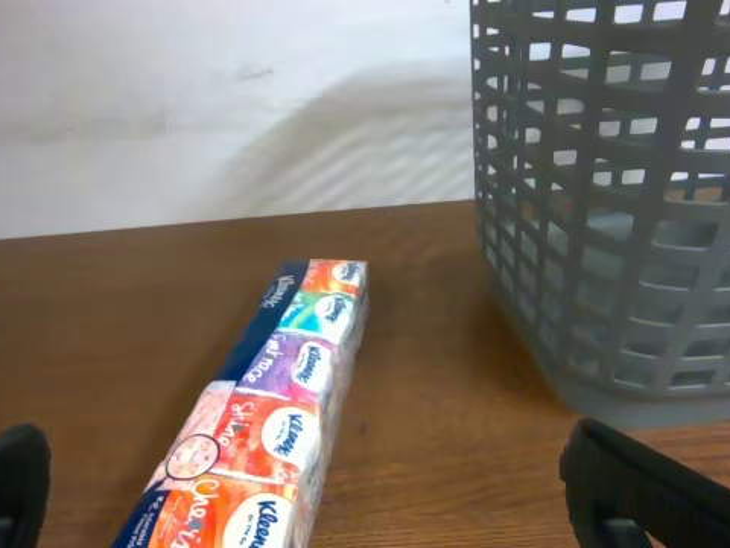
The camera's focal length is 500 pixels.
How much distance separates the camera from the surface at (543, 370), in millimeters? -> Close to 350 mm.
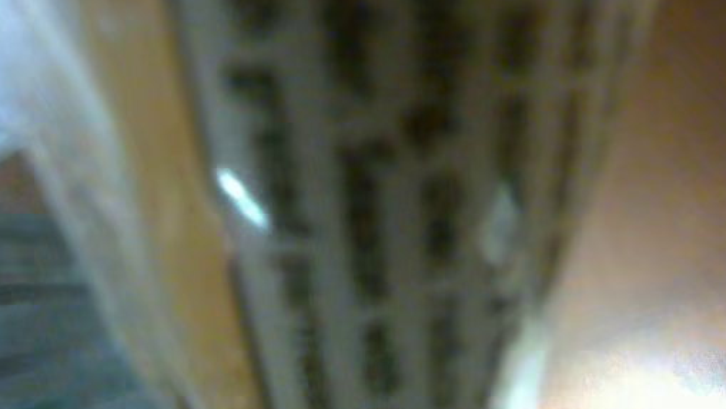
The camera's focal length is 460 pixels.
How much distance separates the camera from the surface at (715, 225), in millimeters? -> Close to 360 mm.
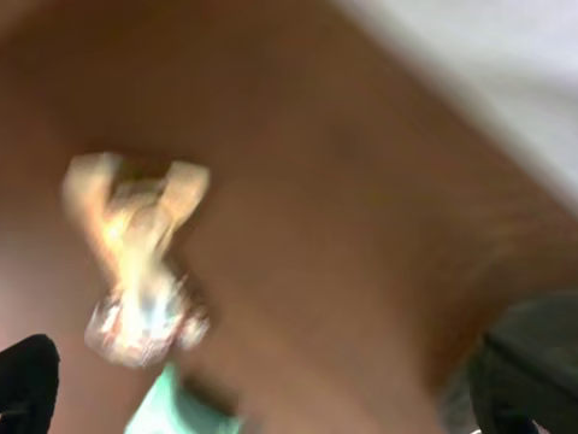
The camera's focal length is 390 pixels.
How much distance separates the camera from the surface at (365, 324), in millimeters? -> Close to 486 mm.
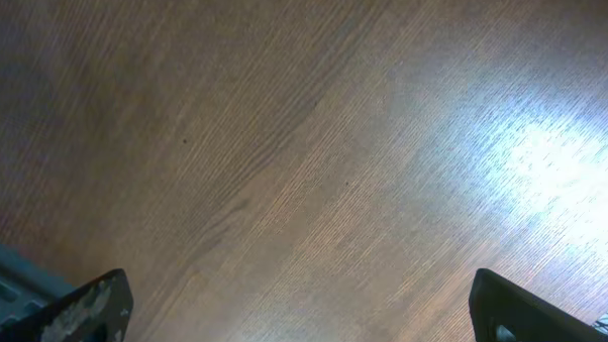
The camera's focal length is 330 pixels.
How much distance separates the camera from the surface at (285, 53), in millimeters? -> Close to 282 mm.
